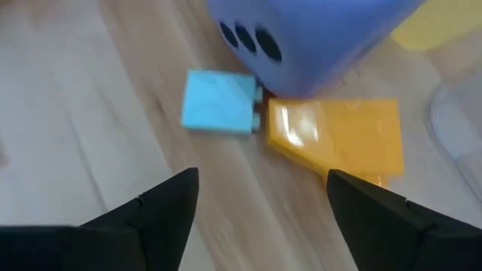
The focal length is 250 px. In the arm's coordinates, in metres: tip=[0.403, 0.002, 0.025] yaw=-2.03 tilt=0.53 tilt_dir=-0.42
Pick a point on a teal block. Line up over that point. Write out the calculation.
Teal block: pixel (220, 96)
Going straight down, the gripper lands at: (261, 178)
Error right in the picture ≈ -0.023 m
Error up in the picture ≈ 0.046 m
Picture right, in the arm's axes = (cos(yaw), sin(yaw)) = (cos(-2.03), sin(-2.03)) = (-0.443, -0.896)
Picture up, in the arm's axes = (-sin(yaw), cos(yaw)) = (0.896, -0.443)
Move = error right × picture right + error up × picture up = -0.023 × (-0.443, -0.896) + 0.046 × (0.896, -0.443) = (0.051, 0.000) m
Target = tip + move = (0.403, 0.002) + (0.051, 0.000) = (0.454, 0.002) m
Length of the move = √(0.051² + 0.000²) = 0.051 m
Already lined up (within 0.02 m)? 0.051 ≥ 0.02, so no
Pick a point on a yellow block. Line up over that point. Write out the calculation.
Yellow block: pixel (339, 135)
Going straight down, the gripper lands at: (261, 178)
Error right in the picture ≈ 0.036 m
Error up in the picture ≈ 0.021 m
Picture right, in the arm's axes = (cos(yaw), sin(yaw)) = (cos(-2.03), sin(-2.03)) = (-0.443, -0.896)
Picture up, in the arm's axes = (-sin(yaw), cos(yaw)) = (0.896, -0.443)
Move = error right × picture right + error up × picture up = 0.036 × (-0.443, -0.896) + 0.021 × (0.896, -0.443) = (0.003, -0.042) m
Target = tip + move = (0.403, 0.002) + (0.003, -0.042) = (0.406, -0.040) m
Length of the move = √(0.003² + (-0.042)²) = 0.042 m
Already lined up (within 0.02 m)? 0.042 ≥ 0.02, so no
